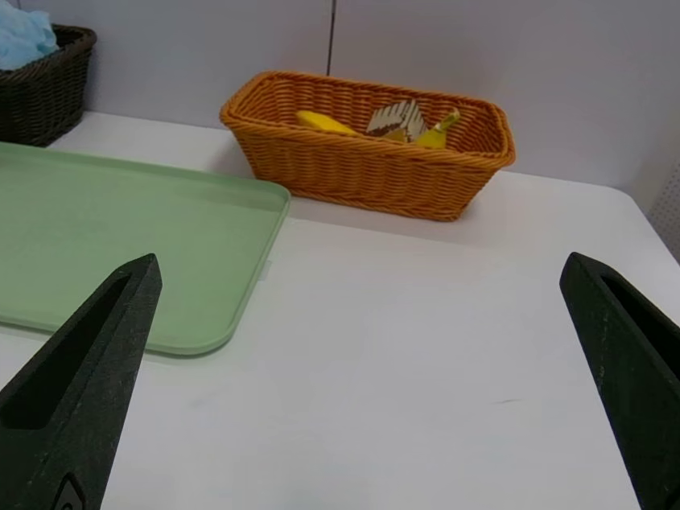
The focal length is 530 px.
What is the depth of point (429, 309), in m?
0.43
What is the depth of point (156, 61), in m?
0.67
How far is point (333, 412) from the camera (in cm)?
33.6
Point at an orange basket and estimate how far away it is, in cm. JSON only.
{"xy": [376, 174], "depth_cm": 51.8}
